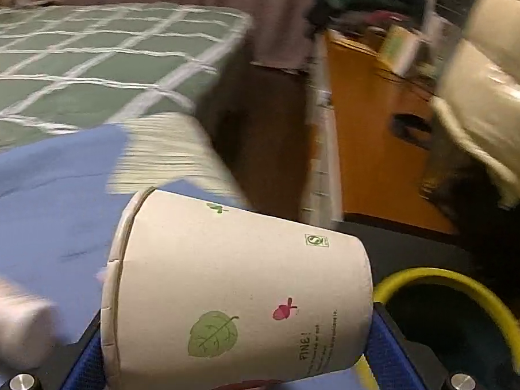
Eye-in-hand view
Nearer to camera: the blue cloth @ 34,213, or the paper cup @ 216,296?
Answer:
The paper cup.
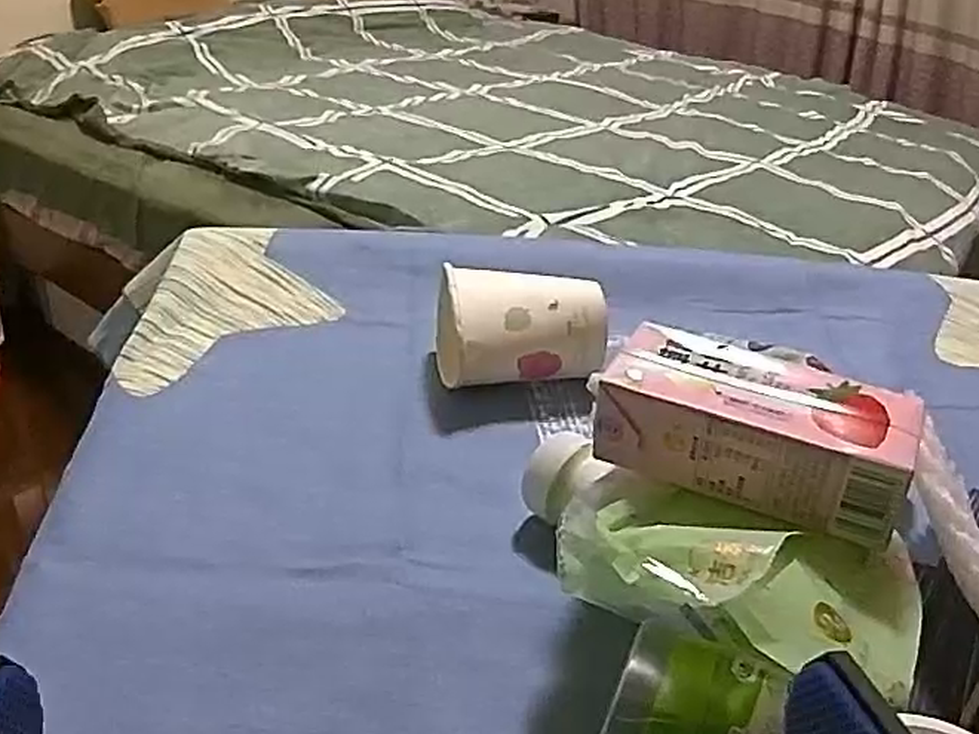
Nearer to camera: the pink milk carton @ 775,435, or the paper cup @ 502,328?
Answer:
The pink milk carton.
